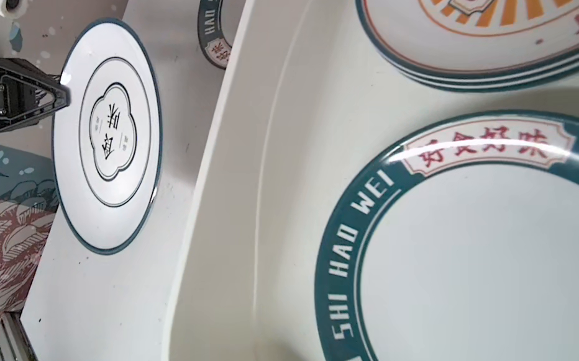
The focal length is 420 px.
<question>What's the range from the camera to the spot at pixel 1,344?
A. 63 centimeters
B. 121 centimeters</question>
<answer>A</answer>
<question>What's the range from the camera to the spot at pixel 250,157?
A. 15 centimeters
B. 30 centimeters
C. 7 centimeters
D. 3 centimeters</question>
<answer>B</answer>
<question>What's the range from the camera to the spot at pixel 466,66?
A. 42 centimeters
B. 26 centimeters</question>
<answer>B</answer>
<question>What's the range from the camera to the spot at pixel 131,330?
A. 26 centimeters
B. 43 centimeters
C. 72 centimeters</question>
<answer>B</answer>
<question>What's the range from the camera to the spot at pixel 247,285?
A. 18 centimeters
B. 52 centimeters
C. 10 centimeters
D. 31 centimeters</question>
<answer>D</answer>
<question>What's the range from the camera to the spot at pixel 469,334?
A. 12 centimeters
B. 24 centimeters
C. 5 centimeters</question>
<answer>B</answer>
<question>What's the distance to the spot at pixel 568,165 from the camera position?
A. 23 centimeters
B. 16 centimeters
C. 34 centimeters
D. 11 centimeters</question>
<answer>A</answer>
